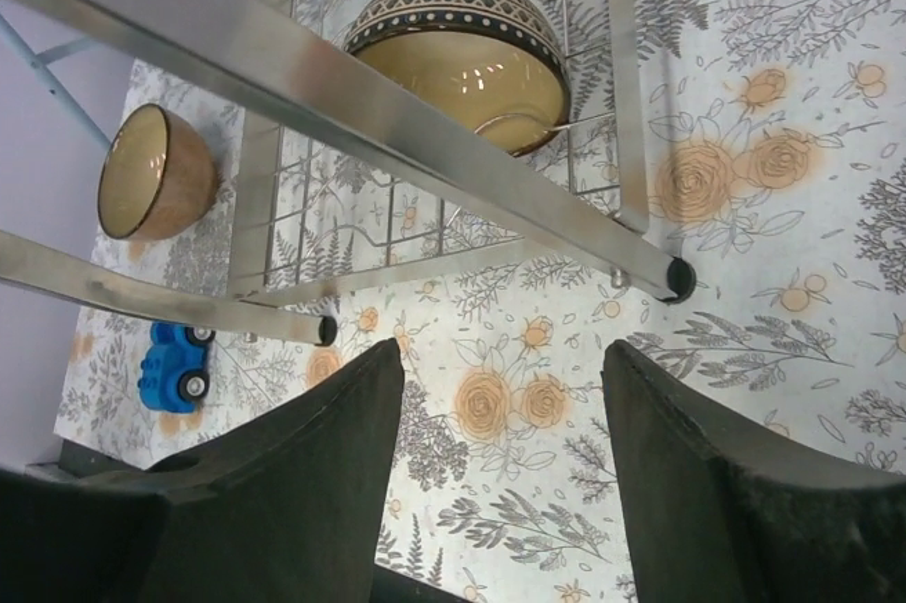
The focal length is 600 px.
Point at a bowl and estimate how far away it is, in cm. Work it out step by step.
Location: (178, 175)
Edge pixels: (129, 238), (187, 122)
Size in the image = √((187 - 129)² + (238 - 122)²) = 130 px
True size ≈ 11.5 cm
Distance from the camera = focal length × true size / size in the image = 600 × 11.5 / 130 = 53.1 cm
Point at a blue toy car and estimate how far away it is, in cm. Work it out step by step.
Location: (174, 378)
Edge pixels: (141, 363), (207, 373)
Size in the image = √((207 - 141)² + (373 - 363)²) = 67 px
True size ≈ 5.5 cm
Distance from the camera = focal length × true size / size in the image = 600 × 5.5 / 67 = 49.3 cm
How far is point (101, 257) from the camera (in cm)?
70.1
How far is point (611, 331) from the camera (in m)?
0.315
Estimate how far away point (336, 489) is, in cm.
9.3
